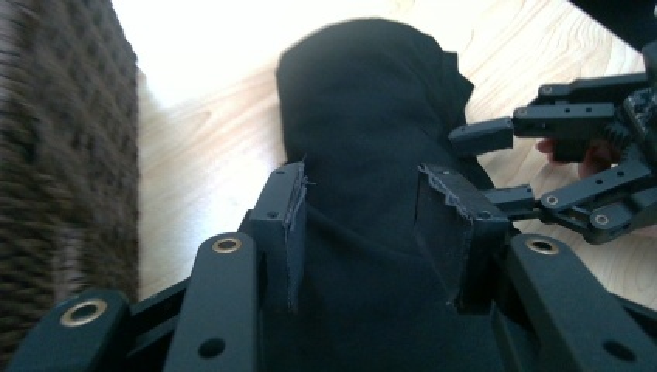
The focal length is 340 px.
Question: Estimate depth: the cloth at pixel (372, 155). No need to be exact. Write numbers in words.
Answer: eight inches

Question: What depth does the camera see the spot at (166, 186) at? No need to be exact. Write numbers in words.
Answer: eight inches

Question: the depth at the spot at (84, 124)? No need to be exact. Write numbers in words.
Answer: five inches

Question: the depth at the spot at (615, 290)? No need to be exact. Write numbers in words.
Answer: nine inches

